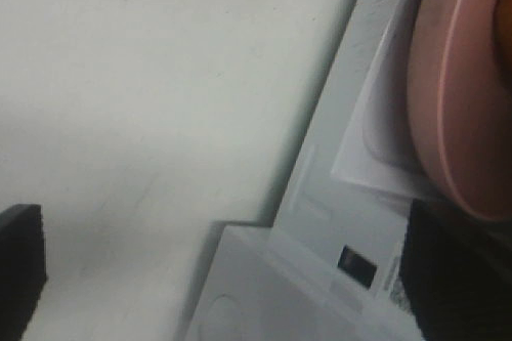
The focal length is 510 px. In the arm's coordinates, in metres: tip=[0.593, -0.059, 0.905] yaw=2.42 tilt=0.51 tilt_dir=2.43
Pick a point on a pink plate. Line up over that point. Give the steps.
Pink plate: pixel (482, 132)
Spot straight below the gripper: (64, 78)
Gap right in the image: about 0.233 m
Gap up in the image: about -0.052 m
Image right, in the arm's axes = (cos(yaw), sin(yaw)) = (cos(2.42), sin(2.42)) = (-0.751, 0.661)
Image up, in the arm's axes = (-sin(yaw), cos(yaw)) = (-0.661, -0.751)
Move = gap right * image right + gap up * image up = 0.233 * (-0.751, 0.661) + (-0.052) * (-0.661, -0.751) = (-0.141, 0.193) m
Goal = tip + move = (0.593, -0.059) + (-0.141, 0.193) = (0.452, 0.134) m
Length of the move = sqrt((-0.141)^2 + 0.193^2) = 0.239 m
Already lined up (within 0.02 m)? 0.239 >= 0.02, so no
